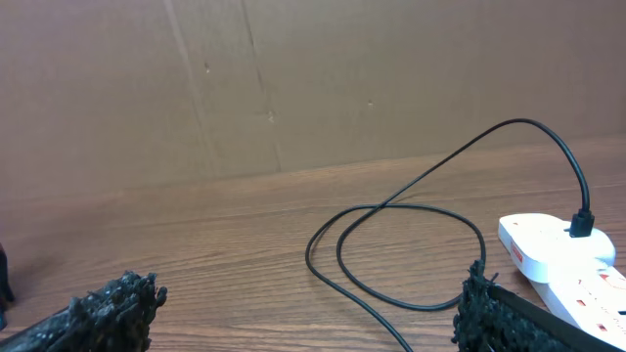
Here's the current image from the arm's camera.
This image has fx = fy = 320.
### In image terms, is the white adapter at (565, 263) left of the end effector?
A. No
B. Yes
A. No

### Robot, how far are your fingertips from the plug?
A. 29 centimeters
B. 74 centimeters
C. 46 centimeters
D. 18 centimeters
A. 29 centimeters

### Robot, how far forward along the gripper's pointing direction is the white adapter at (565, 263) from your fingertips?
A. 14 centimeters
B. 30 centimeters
A. 14 centimeters

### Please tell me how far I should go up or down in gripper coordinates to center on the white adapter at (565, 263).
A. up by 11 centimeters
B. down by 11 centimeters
B. down by 11 centimeters

